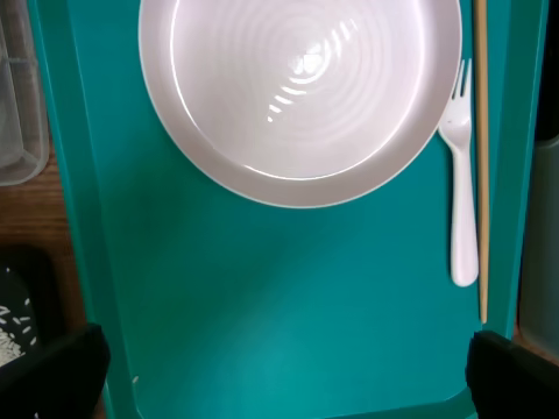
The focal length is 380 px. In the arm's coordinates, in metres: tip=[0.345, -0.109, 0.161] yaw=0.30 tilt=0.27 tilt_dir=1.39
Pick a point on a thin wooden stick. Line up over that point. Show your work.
Thin wooden stick: at (480, 28)
Where the gripper would land: (256, 207)
Error right in the image ~ 0.144 m
Error up in the image ~ 0.117 m
Image right, in the arm's axes = (cos(yaw), sin(yaw)) = (cos(0.30), sin(0.30)) = (0.955, 0.296)
Image up, in the arm's axes = (-sin(yaw), cos(yaw)) = (-0.296, 0.955)
Move = error right * image right + error up * image up = 0.144 * (0.955, 0.296) + 0.117 * (-0.296, 0.955) = (0.103, 0.154) m
Target = tip + move = (0.345, -0.109) + (0.103, 0.154) = (0.448, 0.045) m
Length of the move = sqrt(0.103**2 + 0.154**2) = 0.185 m
Lined up already (within 0.02 m)? 0.185 >= 0.02, so no
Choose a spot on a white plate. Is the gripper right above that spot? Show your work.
White plate: at (299, 85)
Where the gripper would land: (256, 207)
Error right in the image ~ 0.028 m
Error up in the image ~ 0.079 m
Image right, in the arm's axes = (cos(yaw), sin(yaw)) = (cos(0.30), sin(0.30)) = (0.955, 0.296)
Image up, in the arm's axes = (-sin(yaw), cos(yaw)) = (-0.296, 0.955)
Move = error right * image right + error up * image up = 0.028 * (0.955, 0.296) + 0.079 * (-0.296, 0.955) = (0.003, 0.084) m
Target = tip + move = (0.345, -0.109) + (0.003, 0.084) = (0.348, -0.025) m
Length of the move = sqrt(0.003**2 + 0.084**2) = 0.084 m
Lined up (within 0.02 m)? 0.084 >= 0.02, so no
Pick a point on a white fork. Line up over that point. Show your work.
White fork: at (454, 128)
Where the gripper would land: (256, 207)
Error right in the image ~ 0.132 m
Error up in the image ~ 0.053 m
Image right, in the arm's axes = (cos(yaw), sin(yaw)) = (cos(0.30), sin(0.30)) = (0.955, 0.296)
Image up, in the arm's axes = (-sin(yaw), cos(yaw)) = (-0.296, 0.955)
Move = error right * image right + error up * image up = 0.132 * (0.955, 0.296) + 0.053 * (-0.296, 0.955) = (0.110, 0.090) m
Target = tip + move = (0.345, -0.109) + (0.110, 0.090) = (0.455, -0.019) m
Length of the move = sqrt(0.110**2 + 0.090**2) = 0.142 m
Lined up already (within 0.02 m)? 0.142 >= 0.02, so no
